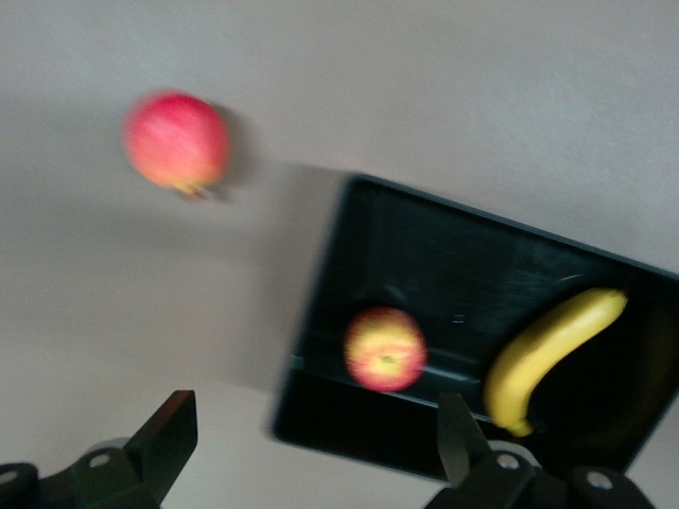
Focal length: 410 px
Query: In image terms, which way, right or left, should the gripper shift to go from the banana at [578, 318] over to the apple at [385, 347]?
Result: left
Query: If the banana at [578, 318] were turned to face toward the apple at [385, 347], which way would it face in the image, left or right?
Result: left
